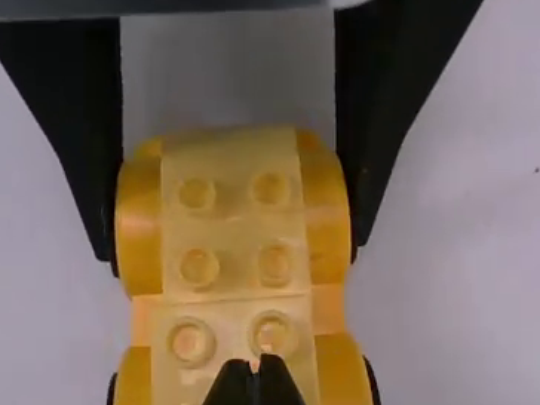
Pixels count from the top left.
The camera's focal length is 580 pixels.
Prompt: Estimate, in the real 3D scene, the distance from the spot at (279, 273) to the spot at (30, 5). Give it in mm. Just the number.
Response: 75

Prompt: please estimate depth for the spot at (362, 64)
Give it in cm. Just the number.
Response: 12.2

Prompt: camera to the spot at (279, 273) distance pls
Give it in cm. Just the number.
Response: 12.2

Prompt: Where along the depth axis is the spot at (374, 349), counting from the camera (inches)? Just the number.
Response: 6.2

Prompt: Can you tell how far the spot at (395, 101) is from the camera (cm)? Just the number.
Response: 12.2

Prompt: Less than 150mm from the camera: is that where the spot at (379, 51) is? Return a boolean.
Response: true

